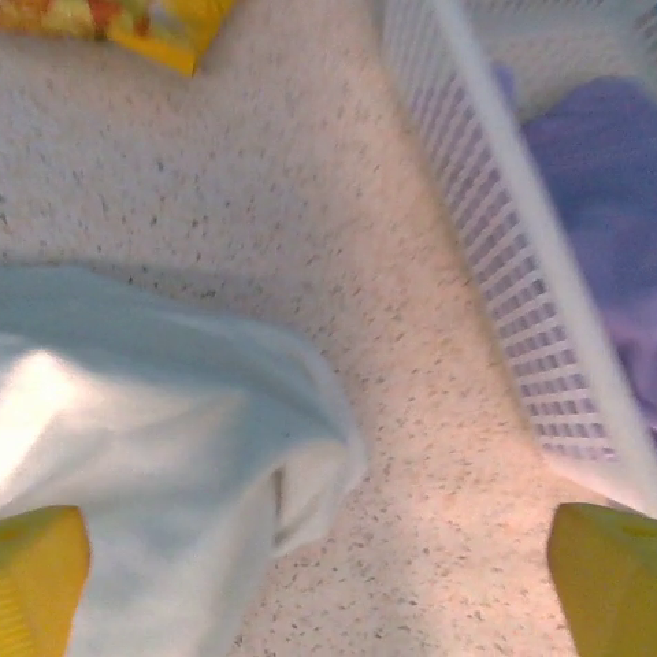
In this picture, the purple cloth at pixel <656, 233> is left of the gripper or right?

right

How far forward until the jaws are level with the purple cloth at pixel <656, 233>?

184 mm

